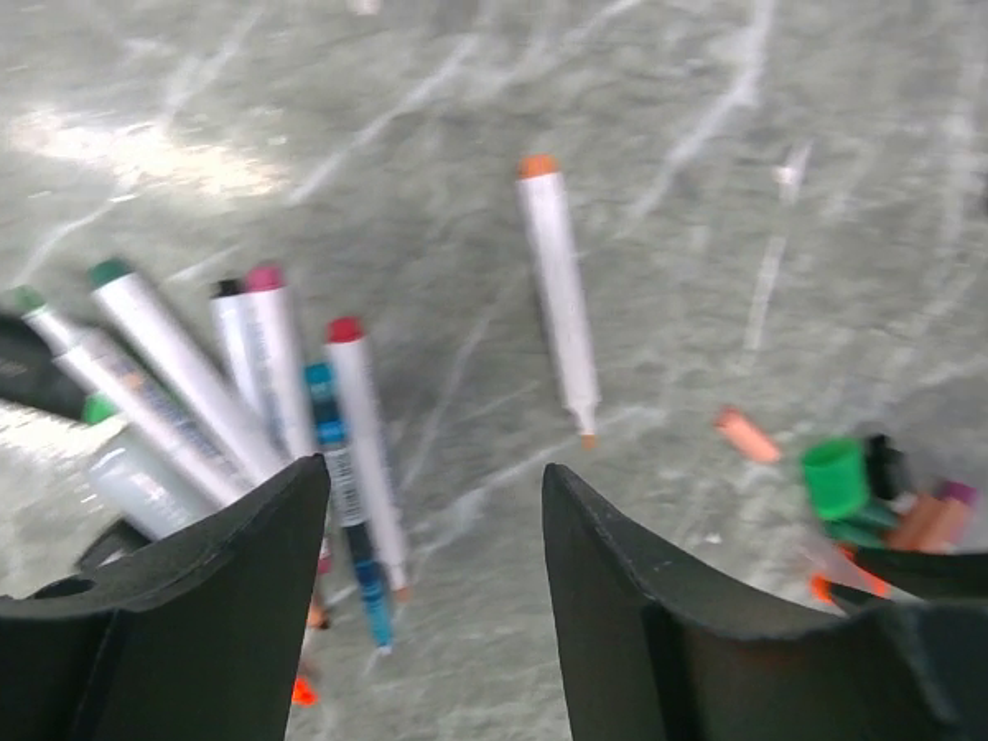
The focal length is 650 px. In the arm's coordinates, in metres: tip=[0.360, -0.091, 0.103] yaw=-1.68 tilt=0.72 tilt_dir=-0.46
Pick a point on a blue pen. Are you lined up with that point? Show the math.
Blue pen: at (333, 440)
Going straight down, the gripper lands at: (378, 402)
Offset right in the picture ≈ -0.016 m
Offset up in the picture ≈ -0.013 m
Picture right, in the arm's axes = (cos(yaw), sin(yaw)) = (cos(-1.68), sin(-1.68)) = (-0.109, -0.994)
Picture up, in the arm's axes = (-sin(yaw), cos(yaw)) = (0.994, -0.109)
Move = offset right · picture right + offset up · picture up = -0.016 · (-0.109, -0.994) + (-0.013) · (0.994, -0.109) = (-0.011, 0.017) m
New position = tip + move = (0.360, -0.091) + (-0.011, 0.017) = (0.349, -0.074) m
Distance to move = √((-0.011)² + 0.017²) = 0.02025 m
Lined up (within 0.02 m)? 0.02025 ≥ 0.02, so no
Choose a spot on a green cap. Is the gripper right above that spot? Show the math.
Green cap: at (834, 465)
Going straight down, the gripper lands at: (378, 402)
Offset right in the picture ≈ 0.202 m
Offset up in the picture ≈ -0.039 m
Picture right, in the arm's axes = (cos(yaw), sin(yaw)) = (cos(-1.68), sin(-1.68)) = (-0.109, -0.994)
Picture up, in the arm's axes = (-sin(yaw), cos(yaw)) = (0.994, -0.109)
Move = offset right · picture right + offset up · picture up = 0.202 · (-0.109, -0.994) + (-0.039) · (0.994, -0.109) = (-0.061, -0.197) m
New position = tip + move = (0.360, -0.091) + (-0.061, -0.197) = (0.299, -0.288) m
Distance to move = √((-0.061)² + (-0.197)²) = 0.206 m
Lined up (within 0.02 m)? 0.206 ≥ 0.02, so no
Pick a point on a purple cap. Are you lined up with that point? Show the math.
Purple cap: at (954, 489)
Going straight down, the gripper lands at: (378, 402)
Offset right in the picture ≈ 0.293 m
Offset up in the picture ≈ -0.062 m
Picture right, in the arm's axes = (cos(yaw), sin(yaw)) = (cos(-1.68), sin(-1.68)) = (-0.109, -0.994)
Picture up, in the arm's axes = (-sin(yaw), cos(yaw)) = (0.994, -0.109)
Move = offset right · picture right + offset up · picture up = 0.293 · (-0.109, -0.994) + (-0.062) · (0.994, -0.109) = (-0.094, -0.284) m
New position = tip + move = (0.360, -0.091) + (-0.094, -0.284) = (0.266, -0.375) m
Distance to move = √((-0.094)² + (-0.284)²) = 0.299 m
Lined up (within 0.02 m)? 0.299 ≥ 0.02, so no
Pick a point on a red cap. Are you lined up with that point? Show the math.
Red cap: at (343, 330)
Going straight down, the gripper lands at: (378, 402)
Offset right in the picture ≈ -0.011 m
Offset up in the picture ≈ 0.026 m
Picture right, in the arm's axes = (cos(yaw), sin(yaw)) = (cos(-1.68), sin(-1.68)) = (-0.109, -0.994)
Picture up, in the arm's axes = (-sin(yaw), cos(yaw)) = (0.994, -0.109)
Move = offset right · picture right + offset up · picture up = -0.011 · (-0.109, -0.994) + 0.026 · (0.994, -0.109) = (0.027, 0.008) m
New position = tip + move = (0.360, -0.091) + (0.027, 0.008) = (0.387, -0.083) m
Distance to move = √(0.027² + 0.008²) = 0.028 m
Lined up (within 0.02 m)? 0.028 ≥ 0.02, so no
